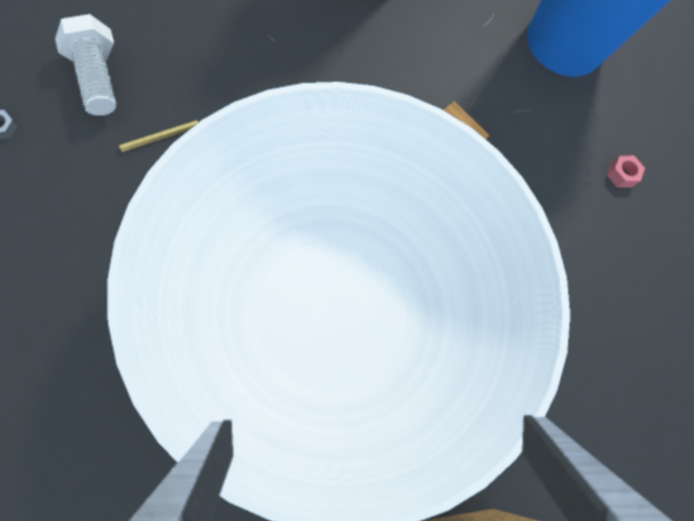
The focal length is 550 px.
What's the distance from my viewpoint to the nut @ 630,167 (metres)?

About 0.332 m.

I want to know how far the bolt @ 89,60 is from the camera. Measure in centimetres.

About 28.5 cm.

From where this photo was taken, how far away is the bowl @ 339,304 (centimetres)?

About 27.9 cm.

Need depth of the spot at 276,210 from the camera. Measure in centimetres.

About 28.1 cm.

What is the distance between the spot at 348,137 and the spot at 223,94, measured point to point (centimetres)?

About 8.9 cm.

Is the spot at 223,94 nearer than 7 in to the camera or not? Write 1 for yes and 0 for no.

0

